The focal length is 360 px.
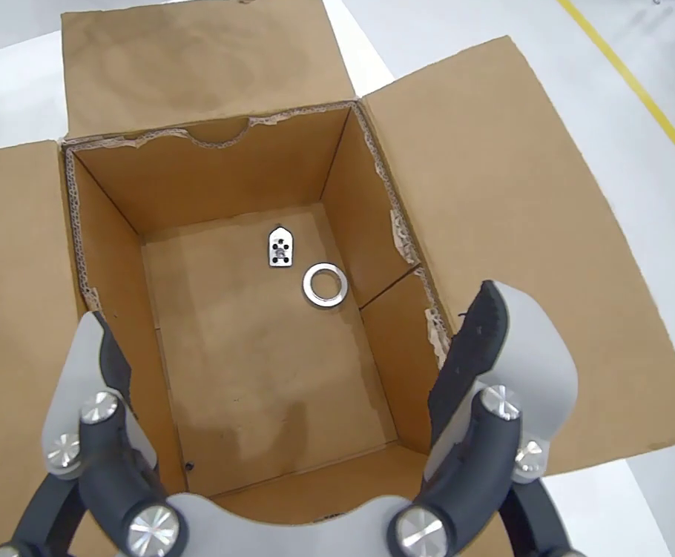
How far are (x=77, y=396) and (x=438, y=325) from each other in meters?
0.225

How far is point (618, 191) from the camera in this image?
62.28 inches

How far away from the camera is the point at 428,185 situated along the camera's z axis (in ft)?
0.886

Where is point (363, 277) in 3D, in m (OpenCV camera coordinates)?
(0.024, -0.001, 0.371)

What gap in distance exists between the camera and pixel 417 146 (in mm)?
277

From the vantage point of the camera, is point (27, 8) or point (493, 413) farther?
point (27, 8)

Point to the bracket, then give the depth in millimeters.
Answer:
(279, 247), 388 millimeters

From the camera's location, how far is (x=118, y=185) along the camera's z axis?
11.41 inches

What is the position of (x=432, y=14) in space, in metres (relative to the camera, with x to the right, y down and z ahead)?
(0.449, -1.252, 1.679)

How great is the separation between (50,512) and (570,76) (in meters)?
2.333

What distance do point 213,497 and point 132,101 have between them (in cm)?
35.4

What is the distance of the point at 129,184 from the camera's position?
0.961ft

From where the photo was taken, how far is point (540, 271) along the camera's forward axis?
9.61 inches

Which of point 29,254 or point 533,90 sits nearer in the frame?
point 29,254

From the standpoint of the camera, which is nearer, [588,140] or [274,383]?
[274,383]

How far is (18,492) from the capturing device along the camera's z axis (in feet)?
0.538

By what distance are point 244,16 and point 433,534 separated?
0.374 m

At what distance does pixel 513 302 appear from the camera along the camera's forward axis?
92 mm

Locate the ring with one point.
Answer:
(325, 284)
